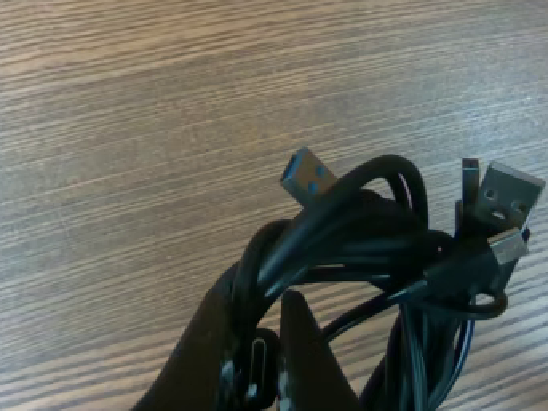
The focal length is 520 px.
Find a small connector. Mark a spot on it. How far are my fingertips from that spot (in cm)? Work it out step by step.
Where the fingertips would meet: at (253, 317), depth ≈ 9.5 cm
Small connector: at (309, 178), depth ≈ 12.3 cm
Forward = object depth − fingertip depth = 12.3 − 9.5 = 2.8 cm
Right of the fingertips ≈ 1.3 cm
Down from the fingertips ≈ -2.3 cm
Straight-line distance = √(forward² + right² + down²) = √(2.8² + 1.3² + (-2.3)²) = 3.8 cm
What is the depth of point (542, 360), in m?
0.28
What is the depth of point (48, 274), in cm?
23.2
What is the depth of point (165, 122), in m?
0.25
